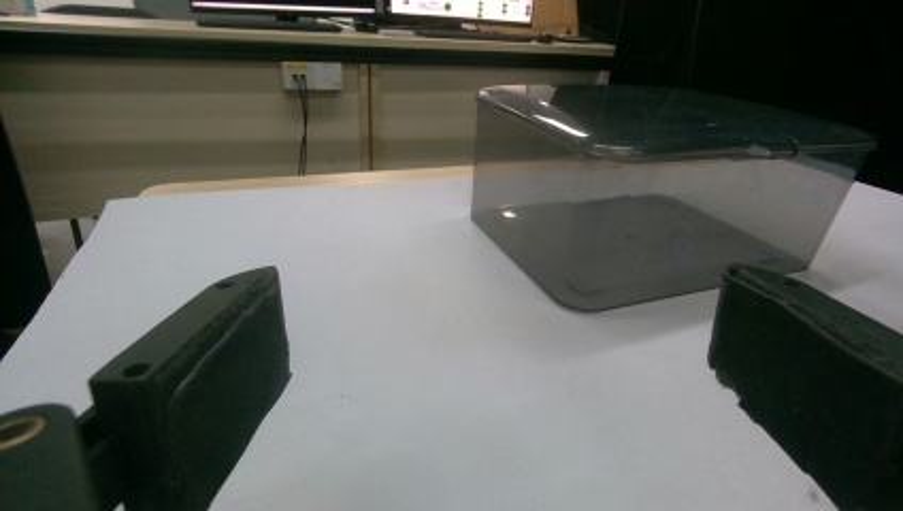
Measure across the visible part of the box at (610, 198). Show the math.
Physical size ≈ 24.9 cm
Edge pixels: (474, 193), (838, 208)
Size in pixels = √((838 - 474)² + (208 - 193)²) = 364 px
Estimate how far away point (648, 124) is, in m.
0.265
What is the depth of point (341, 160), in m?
1.520
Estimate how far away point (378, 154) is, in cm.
158.2
